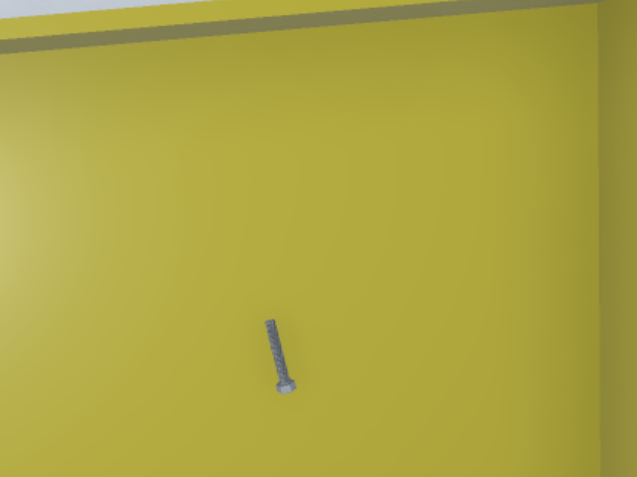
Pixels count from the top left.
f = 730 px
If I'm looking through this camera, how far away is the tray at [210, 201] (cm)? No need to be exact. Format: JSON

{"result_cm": 26}

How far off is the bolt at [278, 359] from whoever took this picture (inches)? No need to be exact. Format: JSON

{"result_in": 10}

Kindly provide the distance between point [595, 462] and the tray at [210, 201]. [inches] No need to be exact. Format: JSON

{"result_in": 7}

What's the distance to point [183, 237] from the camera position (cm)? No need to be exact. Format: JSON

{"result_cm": 26}

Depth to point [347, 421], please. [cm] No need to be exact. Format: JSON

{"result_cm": 27}

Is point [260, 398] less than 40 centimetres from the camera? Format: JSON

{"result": true}

